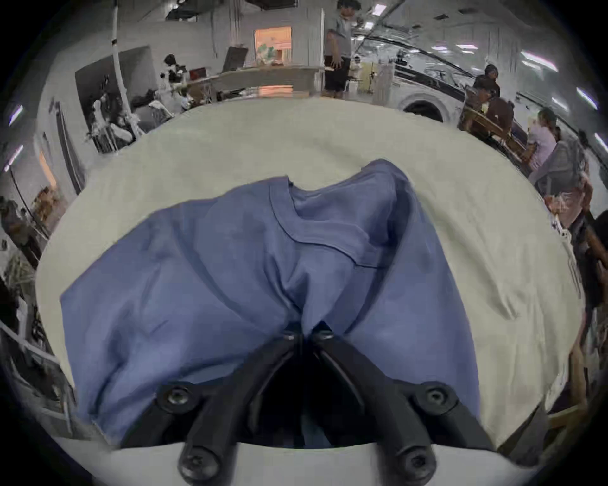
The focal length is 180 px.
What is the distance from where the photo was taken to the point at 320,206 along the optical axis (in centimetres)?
17.0

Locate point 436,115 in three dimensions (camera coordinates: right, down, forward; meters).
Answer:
(0.945, -0.921, 0.838)

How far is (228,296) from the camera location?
0.133 m

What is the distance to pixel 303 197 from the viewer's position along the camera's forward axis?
0.571 ft

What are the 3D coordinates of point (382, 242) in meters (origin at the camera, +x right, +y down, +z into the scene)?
(0.079, -0.002, 0.172)

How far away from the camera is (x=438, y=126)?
0.486m

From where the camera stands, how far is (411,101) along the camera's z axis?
81.0 cm

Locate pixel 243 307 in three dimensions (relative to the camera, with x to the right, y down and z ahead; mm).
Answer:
(-48, 50, 131)

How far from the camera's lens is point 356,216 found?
0.531 ft

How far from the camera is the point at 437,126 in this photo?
1.552 ft

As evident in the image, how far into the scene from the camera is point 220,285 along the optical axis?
13.6 centimetres

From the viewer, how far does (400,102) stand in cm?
84.0
